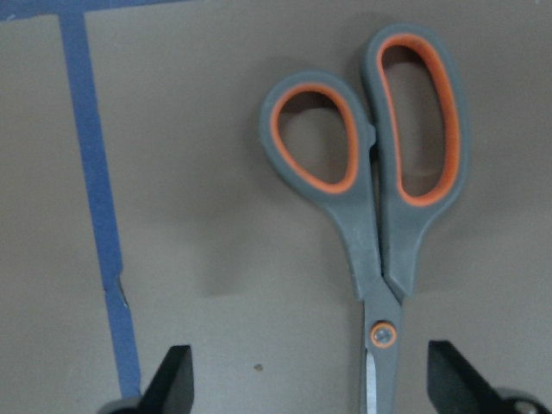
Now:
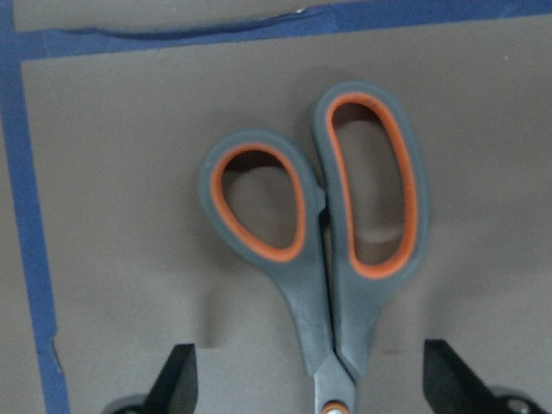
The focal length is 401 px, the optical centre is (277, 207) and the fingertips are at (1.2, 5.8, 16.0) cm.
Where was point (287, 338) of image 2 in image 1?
[337, 267]
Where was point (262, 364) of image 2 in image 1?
[314, 293]
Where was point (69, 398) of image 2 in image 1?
[135, 331]
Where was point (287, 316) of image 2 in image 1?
[339, 247]
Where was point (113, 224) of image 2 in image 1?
[175, 166]
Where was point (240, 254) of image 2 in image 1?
[296, 188]
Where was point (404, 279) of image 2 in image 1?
[448, 205]
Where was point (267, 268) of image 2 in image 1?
[321, 200]
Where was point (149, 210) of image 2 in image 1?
[209, 152]
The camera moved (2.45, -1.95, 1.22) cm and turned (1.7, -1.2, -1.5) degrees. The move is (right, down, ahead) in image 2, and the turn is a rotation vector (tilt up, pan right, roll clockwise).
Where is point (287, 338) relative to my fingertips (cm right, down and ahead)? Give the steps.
Match in image 1: (337, 267)
Lens distortion: small
With the camera's turn undone = (337, 267) rotated by (-1.7, 1.2, 1.5) degrees = (344, 281)
Disparity in x = 344 - 287 = 57 px
Pixels from centre = 344 - 277 = 67 px
Depth = (focal length * move right - pixels from centre * move ahead) / disparity = (401 * 2.45 - 67 * 1.22) / 57 = (982.45 - 81.74) / 57 = 900.71 / 57 = 15.8 cm
Right of the camera = (x - centre x) * depth / focal length = (287 - 277) * 15.8 / 401 = 0.4 cm
Down from the camera = (y - centre y) * depth / focal length = (338 - 207) * 15.8 / 401 = 5.2 cm
Offset = (right, down, depth) - fingertips = (0.4, 5.2, 15.8) - (1.2, 5.8, 16.0) = (-0.8, -0.6, -0.2) cm
If I closed now, would that point be between the fingertips? yes
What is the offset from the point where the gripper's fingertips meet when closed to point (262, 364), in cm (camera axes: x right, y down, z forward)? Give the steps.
Match in image 1: (314, 293)
Lens distortion: small
With the camera's turn undone = (314, 293) rotated by (-1.7, 1.2, 1.5) degrees = (320, 307)
Disparity in x = 320 - 262 = 58 px
Pixels from centre = 320 - 277 = 43 px
Depth = (focal length * move right - pixels from centre * move ahead) / disparity = (401 * 2.45 - 43 * 1.22) / 58 = (982.45 - 52.46) / 58 = 929.99 / 58 = 16.0 cm
Right of the camera = (x - centre x) * depth / focal length = (262 - 277) * 16.0 / 401 = -0.6 cm
Down from the camera = (y - centre y) * depth / focal length = (364 - 207) * 16.0 / 401 = 6.3 cm
Offset = (right, down, depth) - fingertips = (-0.6, 6.3, 16.0) - (1.2, 5.8, 16.0) = (-1.8, 0.5, 0.0) cm
If I closed now, would that point be between the fingertips? yes
